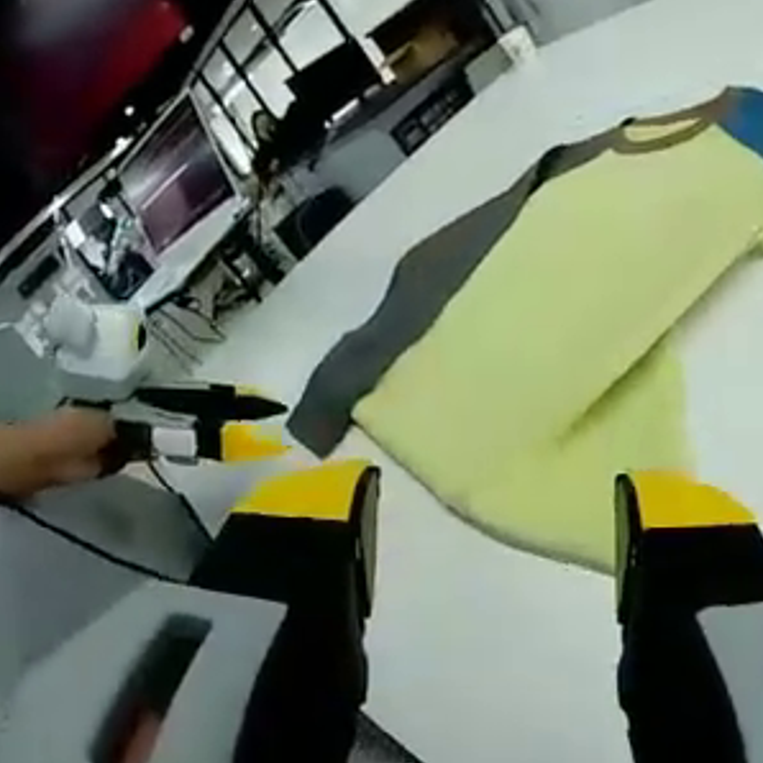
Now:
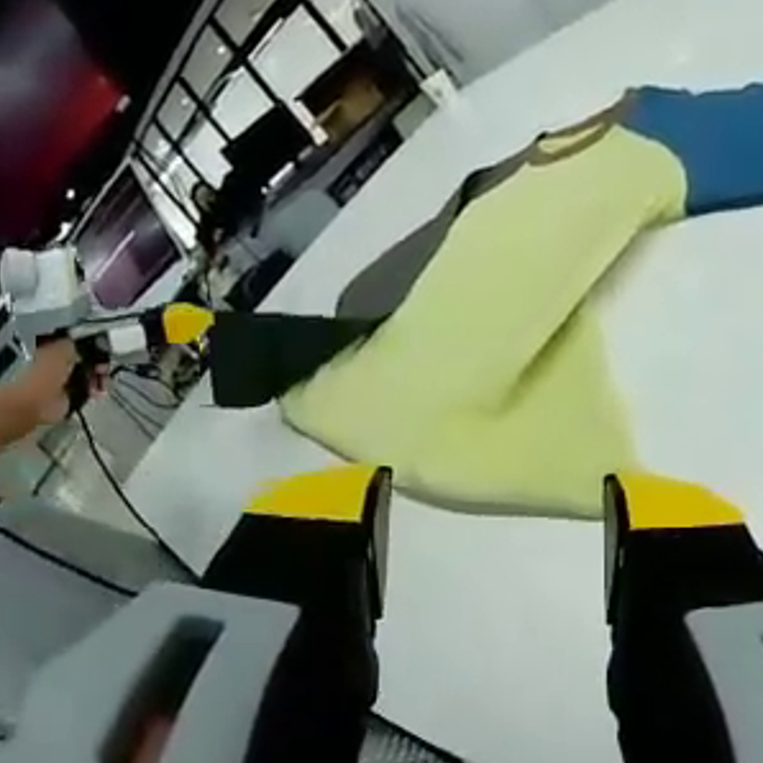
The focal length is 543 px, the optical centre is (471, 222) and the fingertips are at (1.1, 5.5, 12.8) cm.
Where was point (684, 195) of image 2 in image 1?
out of view
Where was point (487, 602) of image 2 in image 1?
[531, 650]
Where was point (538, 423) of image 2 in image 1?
[606, 465]
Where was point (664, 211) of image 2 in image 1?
out of view
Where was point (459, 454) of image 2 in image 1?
[515, 481]
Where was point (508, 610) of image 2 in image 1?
[551, 662]
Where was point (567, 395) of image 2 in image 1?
[638, 435]
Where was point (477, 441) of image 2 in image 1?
[536, 470]
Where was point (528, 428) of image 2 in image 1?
[592, 465]
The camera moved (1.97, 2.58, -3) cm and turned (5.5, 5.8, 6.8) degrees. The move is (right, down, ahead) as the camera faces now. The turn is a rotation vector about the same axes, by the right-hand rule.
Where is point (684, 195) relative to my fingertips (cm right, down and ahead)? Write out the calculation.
Same point in image 1: out of view, so can't triangulate
Depth ≈ 31.3 cm
Right of the camera ≈ 13.1 cm
Down from the camera ≈ -1.6 cm
Offset = (right, down, depth) - fingertips = (13.1, -1.6, 31.3) - (1.1, 5.5, 12.8) = (12.0, -7.1, 18.5) cm
Between the fingers? no
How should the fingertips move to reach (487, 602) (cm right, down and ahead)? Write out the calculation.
Same point in image 1: (531, 650)
Lens distortion: too large to triangulate
Depth ≈ 17.9 cm
Right of the camera ≈ 0.7 cm
Down from the camera ≈ 15.3 cm
Offset = (right, down, depth) - fingertips = (0.7, 15.3, 17.9) - (1.1, 5.5, 12.8) = (-0.4, 9.8, 5.1) cm
Between the fingers? no
